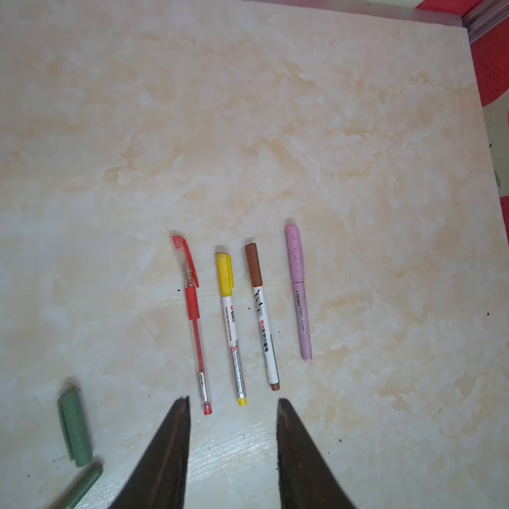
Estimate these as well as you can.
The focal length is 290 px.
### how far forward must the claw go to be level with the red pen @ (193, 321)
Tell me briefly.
Around 15.8 cm forward.

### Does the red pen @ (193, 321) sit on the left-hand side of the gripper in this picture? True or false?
True

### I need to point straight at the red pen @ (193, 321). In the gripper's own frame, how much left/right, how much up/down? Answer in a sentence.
It's 3.5 cm left and 9.6 cm down in the gripper's frame.

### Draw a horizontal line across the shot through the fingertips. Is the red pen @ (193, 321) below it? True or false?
False.

